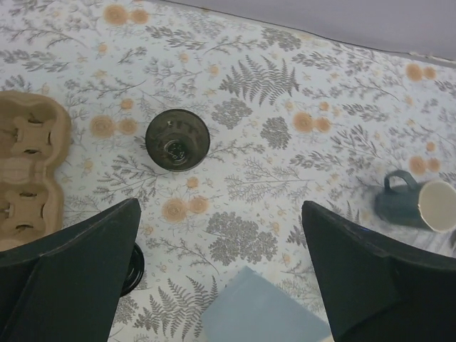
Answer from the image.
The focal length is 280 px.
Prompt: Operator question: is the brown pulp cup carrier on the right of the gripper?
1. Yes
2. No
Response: 2

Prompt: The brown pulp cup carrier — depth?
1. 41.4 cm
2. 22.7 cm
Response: 1

